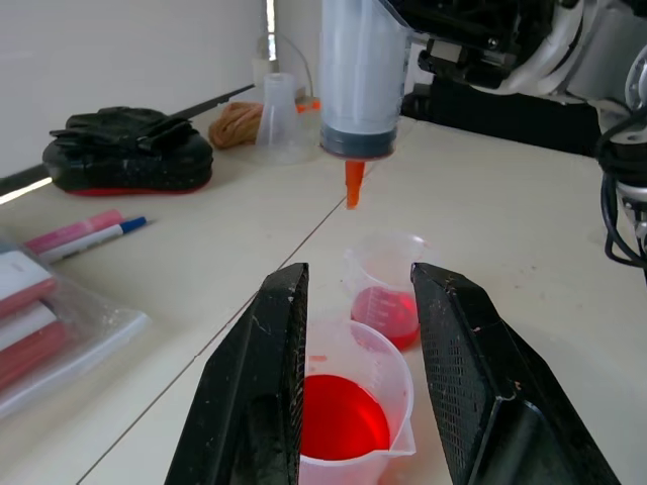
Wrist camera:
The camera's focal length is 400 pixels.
camera-to-black case distance = 509 mm
est. length of the black case = 216 mm
